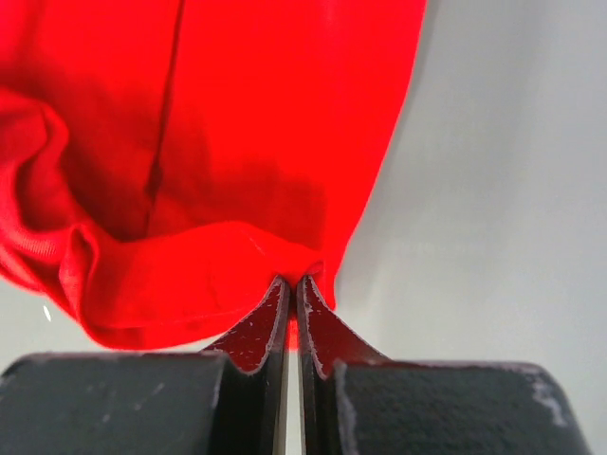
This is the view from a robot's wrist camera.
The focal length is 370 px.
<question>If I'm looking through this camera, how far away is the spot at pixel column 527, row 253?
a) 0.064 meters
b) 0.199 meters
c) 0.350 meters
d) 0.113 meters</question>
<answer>b</answer>
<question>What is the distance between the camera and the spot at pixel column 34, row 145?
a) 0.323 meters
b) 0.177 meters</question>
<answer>b</answer>
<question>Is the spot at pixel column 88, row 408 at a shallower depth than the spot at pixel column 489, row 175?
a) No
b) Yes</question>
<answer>b</answer>
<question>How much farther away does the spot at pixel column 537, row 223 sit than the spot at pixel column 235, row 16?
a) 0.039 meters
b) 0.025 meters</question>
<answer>b</answer>
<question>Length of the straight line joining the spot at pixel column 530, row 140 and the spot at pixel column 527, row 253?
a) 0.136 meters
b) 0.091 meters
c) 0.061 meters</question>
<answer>c</answer>
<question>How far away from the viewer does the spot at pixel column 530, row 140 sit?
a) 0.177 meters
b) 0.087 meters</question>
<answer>a</answer>
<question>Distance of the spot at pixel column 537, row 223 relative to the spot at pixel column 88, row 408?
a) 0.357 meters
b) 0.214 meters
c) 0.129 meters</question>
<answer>b</answer>
